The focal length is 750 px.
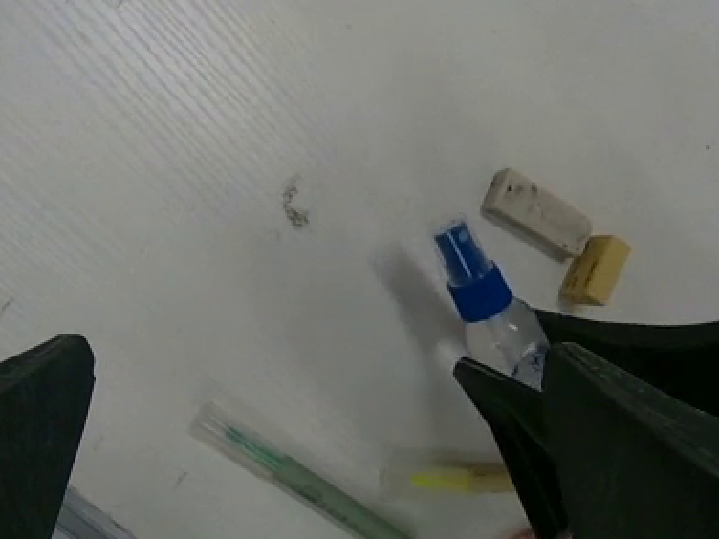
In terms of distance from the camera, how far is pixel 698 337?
251mm

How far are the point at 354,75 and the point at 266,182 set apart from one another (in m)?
0.06

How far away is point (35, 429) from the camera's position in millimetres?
123

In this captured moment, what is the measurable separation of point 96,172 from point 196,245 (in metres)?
0.05

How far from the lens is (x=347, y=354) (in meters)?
0.32

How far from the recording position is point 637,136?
1.251ft

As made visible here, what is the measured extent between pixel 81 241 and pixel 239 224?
6.2 cm

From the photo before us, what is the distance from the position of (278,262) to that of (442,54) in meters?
0.12

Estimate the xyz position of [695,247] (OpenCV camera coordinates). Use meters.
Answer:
(0.177, -0.012, 0.397)

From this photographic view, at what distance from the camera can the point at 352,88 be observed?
320 millimetres

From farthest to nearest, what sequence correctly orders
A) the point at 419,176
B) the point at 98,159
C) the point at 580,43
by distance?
the point at 580,43 → the point at 419,176 → the point at 98,159

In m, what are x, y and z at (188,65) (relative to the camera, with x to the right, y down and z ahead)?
(-0.068, -0.080, 0.293)

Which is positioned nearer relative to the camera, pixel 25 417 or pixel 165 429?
pixel 25 417

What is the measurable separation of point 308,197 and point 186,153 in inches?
2.10

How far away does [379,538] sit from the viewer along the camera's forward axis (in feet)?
1.05

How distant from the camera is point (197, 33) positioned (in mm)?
295

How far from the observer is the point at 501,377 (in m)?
0.29

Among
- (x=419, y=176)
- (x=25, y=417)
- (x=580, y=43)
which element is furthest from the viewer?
(x=580, y=43)

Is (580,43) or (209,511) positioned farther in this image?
(580,43)

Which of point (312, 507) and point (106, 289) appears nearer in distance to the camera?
point (106, 289)

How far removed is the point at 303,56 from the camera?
1.023 feet

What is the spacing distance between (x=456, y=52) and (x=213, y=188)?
129mm

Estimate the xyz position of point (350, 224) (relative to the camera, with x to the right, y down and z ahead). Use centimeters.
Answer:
(-0.4, -1.9, 32.0)
